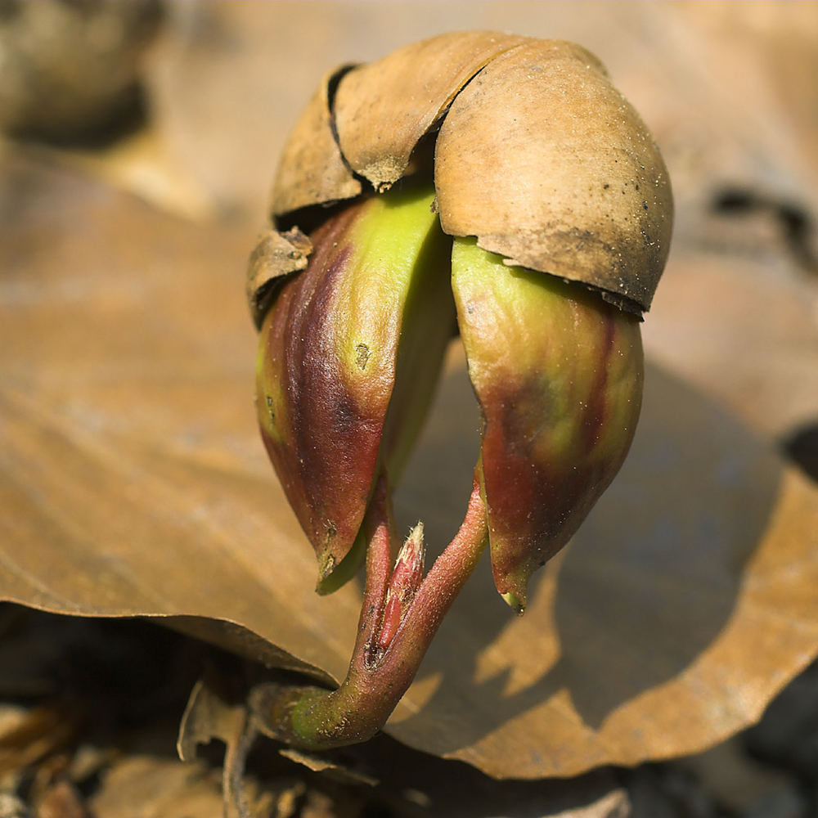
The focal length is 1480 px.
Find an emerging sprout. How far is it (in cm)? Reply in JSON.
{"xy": [395, 307], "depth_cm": 6.3}
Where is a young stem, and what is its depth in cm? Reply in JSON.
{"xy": [369, 663], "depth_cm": 6.4}
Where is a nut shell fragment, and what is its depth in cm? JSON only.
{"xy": [499, 156], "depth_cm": 6.2}
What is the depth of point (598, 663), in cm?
8.1
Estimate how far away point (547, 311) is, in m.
0.061
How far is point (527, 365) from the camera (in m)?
0.061
